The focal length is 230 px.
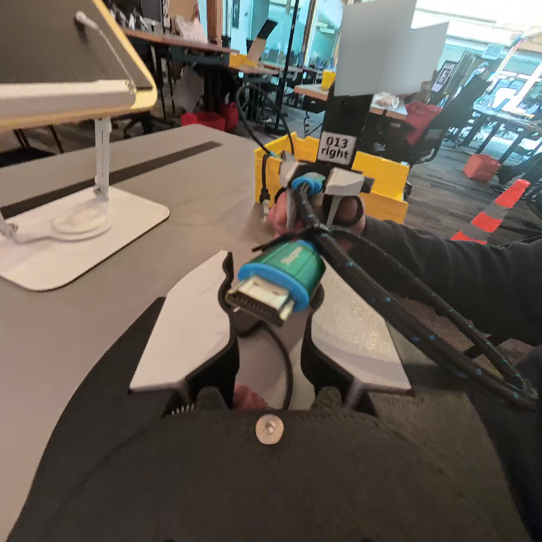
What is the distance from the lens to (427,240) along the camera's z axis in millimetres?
303

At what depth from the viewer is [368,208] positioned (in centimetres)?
39.0

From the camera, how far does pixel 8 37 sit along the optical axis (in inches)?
8.47

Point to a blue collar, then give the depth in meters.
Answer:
(281, 272), 0.077 meters

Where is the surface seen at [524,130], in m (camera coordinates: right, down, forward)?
(3.728, -2.064, 3.349)

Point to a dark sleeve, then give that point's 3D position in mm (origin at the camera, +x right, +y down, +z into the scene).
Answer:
[454, 264], at (240, -9, 296)

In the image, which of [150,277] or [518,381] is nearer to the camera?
[518,381]

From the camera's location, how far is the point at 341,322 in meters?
0.080

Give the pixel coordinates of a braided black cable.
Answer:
(390, 302)

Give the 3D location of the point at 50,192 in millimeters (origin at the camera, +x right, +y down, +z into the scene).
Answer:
(-389, -139, 402)

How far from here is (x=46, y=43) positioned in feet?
0.784

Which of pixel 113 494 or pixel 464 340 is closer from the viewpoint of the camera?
pixel 113 494

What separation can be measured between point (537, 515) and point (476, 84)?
8.467ft

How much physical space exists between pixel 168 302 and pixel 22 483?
20.1cm

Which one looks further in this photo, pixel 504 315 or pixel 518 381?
pixel 504 315

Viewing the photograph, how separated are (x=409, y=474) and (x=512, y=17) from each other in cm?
783.7

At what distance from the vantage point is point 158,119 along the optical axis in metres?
2.704

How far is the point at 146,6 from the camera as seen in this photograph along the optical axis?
2344 millimetres

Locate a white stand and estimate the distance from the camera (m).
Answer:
[88, 223], 0.342 m

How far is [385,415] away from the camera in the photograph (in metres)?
0.054

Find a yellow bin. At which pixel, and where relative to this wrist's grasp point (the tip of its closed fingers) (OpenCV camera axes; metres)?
(381, 176), offset (0.256, -0.210, 0.385)

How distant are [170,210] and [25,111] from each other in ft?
0.710
